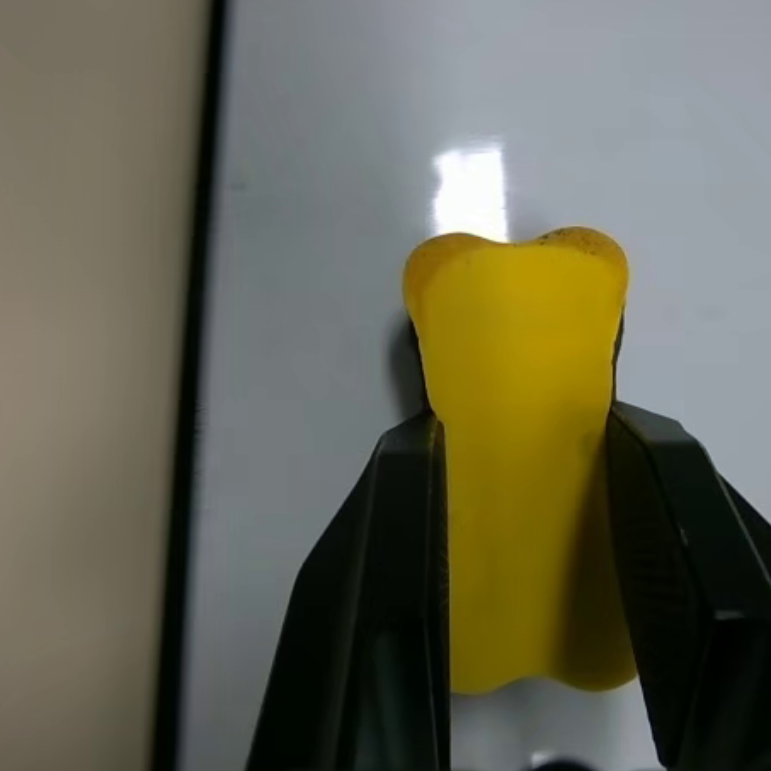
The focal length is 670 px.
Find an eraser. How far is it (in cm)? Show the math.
Pixel: (521, 439)
Endpoints: (514, 243), (524, 677)
Size in pixels = sqrt((524 - 514)**2 + (677 - 243)**2) = 434 px
Actual size ~ 6.1 cm
Distance = focal length * actual size / size in pixels = 670 * 6.1 / 434 = 9.4 cm
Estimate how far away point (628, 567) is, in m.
0.085
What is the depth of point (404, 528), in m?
0.070
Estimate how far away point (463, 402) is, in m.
0.096
